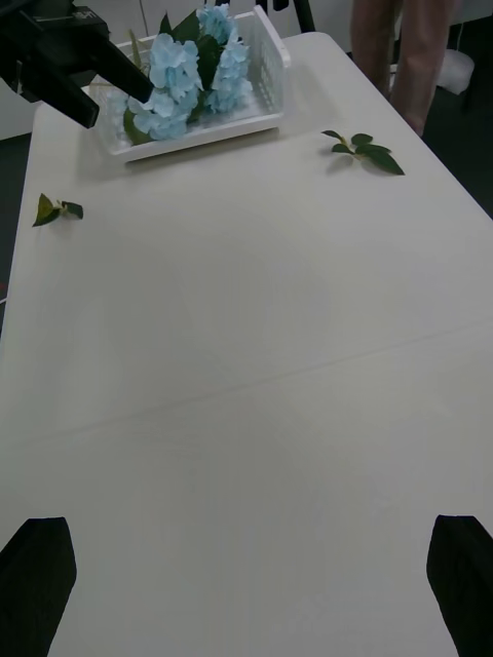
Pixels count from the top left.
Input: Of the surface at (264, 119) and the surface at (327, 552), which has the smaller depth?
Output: surface at (327, 552)
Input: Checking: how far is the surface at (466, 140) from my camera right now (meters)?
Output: 1.830
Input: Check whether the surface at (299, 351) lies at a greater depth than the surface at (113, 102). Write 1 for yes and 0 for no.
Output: 0
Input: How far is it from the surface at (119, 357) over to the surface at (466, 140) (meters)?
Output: 1.984
